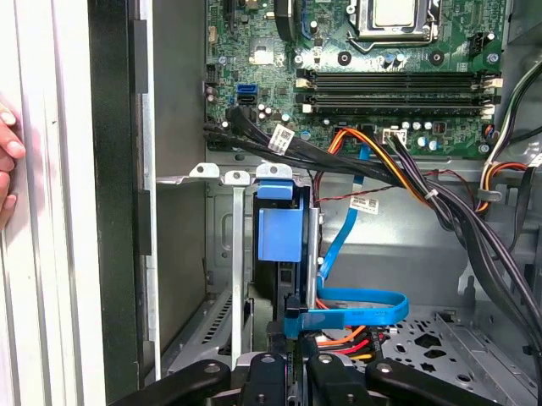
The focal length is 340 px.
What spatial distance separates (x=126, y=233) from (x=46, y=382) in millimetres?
345

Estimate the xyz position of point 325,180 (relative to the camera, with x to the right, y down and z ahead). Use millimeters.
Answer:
(53, -26, 318)

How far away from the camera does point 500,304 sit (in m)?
0.192

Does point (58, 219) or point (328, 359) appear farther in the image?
point (58, 219)

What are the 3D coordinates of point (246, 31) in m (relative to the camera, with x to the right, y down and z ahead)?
(-0.021, -0.155, 0.293)

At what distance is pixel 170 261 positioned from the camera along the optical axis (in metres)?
0.233

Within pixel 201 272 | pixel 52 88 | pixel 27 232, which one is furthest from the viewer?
pixel 27 232

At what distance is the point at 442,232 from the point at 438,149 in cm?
7.9

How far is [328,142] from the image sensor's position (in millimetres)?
293

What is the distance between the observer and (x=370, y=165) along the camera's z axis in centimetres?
24.6

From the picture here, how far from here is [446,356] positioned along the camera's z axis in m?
0.252

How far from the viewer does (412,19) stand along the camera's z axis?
0.272 meters

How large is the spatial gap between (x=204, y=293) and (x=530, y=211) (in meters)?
0.269

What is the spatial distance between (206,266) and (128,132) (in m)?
0.200

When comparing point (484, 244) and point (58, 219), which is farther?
point (58, 219)

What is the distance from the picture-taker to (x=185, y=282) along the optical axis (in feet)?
0.871

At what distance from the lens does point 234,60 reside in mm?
296

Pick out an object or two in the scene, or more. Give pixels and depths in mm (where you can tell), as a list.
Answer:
- disk (279, 233): 166 mm
- drive cage (222, 254): 333 mm
- blue cable (360, 317)
